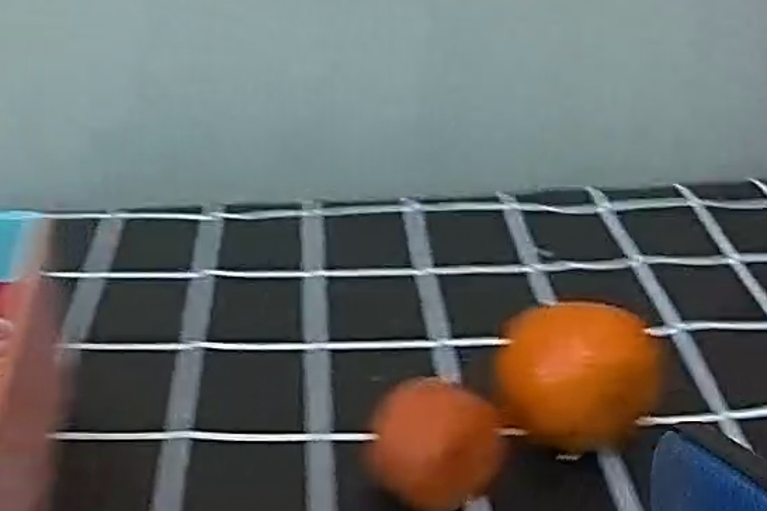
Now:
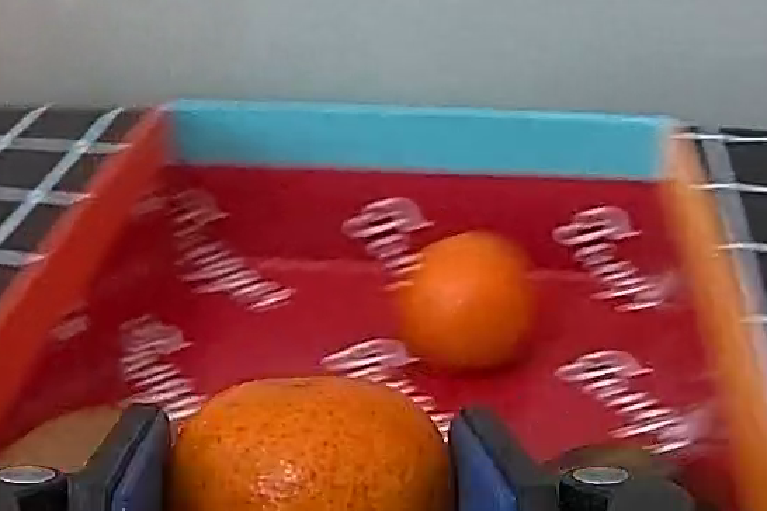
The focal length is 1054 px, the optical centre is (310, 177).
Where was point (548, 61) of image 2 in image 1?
[50, 142]
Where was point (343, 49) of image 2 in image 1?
out of view
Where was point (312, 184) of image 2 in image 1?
out of view
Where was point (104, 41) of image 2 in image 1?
out of view
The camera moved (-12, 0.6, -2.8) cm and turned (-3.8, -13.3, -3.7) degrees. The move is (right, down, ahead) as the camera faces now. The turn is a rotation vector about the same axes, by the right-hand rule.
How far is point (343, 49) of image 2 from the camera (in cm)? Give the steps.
In image 1: out of view, so can't triangulate
Depth by eye ≈ 51.6 cm
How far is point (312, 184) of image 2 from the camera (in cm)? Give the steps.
In image 1: out of view, so can't triangulate
Depth by eye ≈ 35.0 cm
